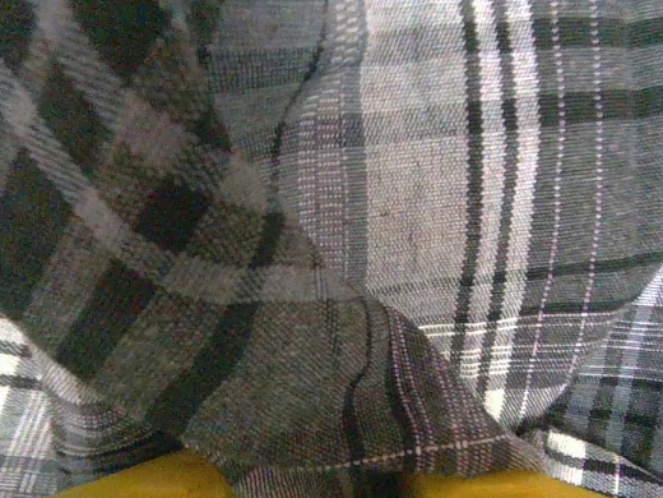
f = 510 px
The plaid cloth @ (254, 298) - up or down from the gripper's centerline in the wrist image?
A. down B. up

B

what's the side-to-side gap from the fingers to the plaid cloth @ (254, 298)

Left: 0.9 cm

